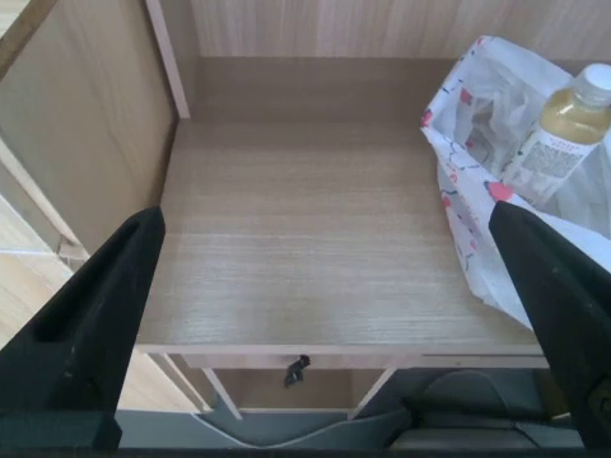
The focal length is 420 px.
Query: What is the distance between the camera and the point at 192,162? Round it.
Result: 0.54 m.
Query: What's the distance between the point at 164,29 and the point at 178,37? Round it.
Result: 0.05 m.
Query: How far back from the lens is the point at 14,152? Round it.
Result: 0.27 m.
